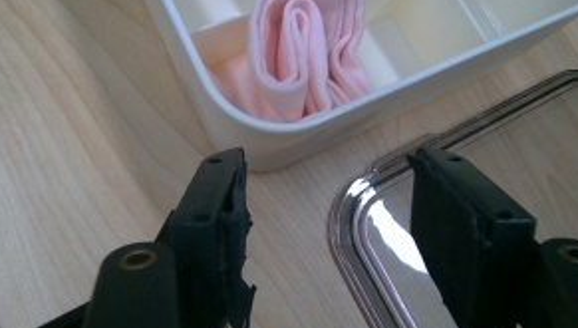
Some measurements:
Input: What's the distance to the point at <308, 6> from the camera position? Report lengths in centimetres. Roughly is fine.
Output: Around 16 cm.
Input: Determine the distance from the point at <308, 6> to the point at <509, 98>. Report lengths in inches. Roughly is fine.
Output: My estimate is 6 in.
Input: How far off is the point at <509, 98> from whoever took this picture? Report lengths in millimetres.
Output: About 241 mm.
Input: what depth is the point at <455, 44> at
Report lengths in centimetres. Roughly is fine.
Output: I'd estimate 22 cm.
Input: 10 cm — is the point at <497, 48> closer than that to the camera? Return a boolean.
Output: False
